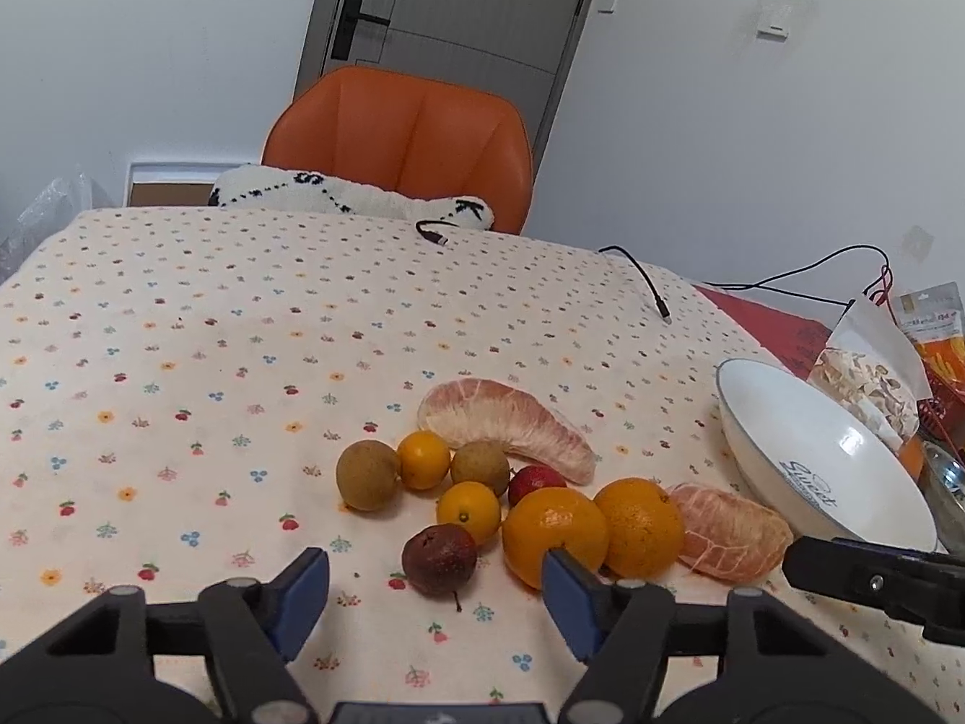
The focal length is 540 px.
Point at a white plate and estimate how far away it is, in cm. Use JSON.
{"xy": [799, 448], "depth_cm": 33.7}
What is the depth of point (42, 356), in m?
0.224
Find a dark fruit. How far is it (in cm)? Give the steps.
Position in the image: (438, 559)
Endpoints: (401, 559), (476, 559)
Size in the image = 476 − 401 = 75 px
Real size ≈ 2.5 cm
Distance = focal length × real size ÷ size in the image = 540 × 2.5 ÷ 75 = 18.0 cm
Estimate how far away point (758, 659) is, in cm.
6.5
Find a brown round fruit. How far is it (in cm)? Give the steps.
Position in the image: (366, 468)
Endpoints: (364, 510), (370, 440)
Size in the image = √((370 − 364)² + (510 − 440)²) = 70 px
Real size ≈ 2.7 cm
Distance = focal length × real size ÷ size in the image = 540 × 2.7 ÷ 70 = 20.8 cm
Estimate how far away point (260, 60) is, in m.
1.237
